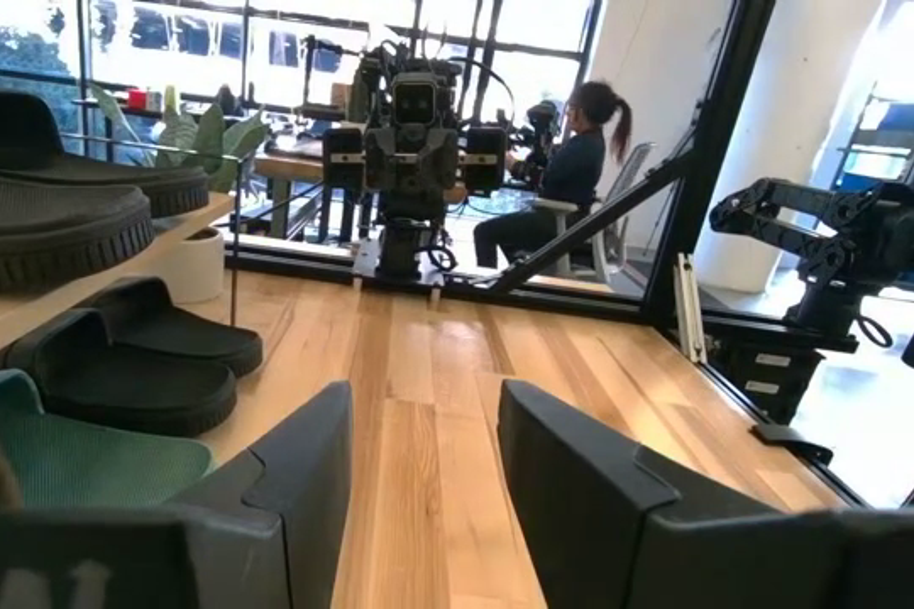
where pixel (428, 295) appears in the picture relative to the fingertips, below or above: above
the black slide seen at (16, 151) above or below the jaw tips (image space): above
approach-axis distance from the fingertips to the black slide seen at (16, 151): 278 mm
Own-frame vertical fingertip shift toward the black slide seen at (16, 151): up
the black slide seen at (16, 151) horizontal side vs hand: left
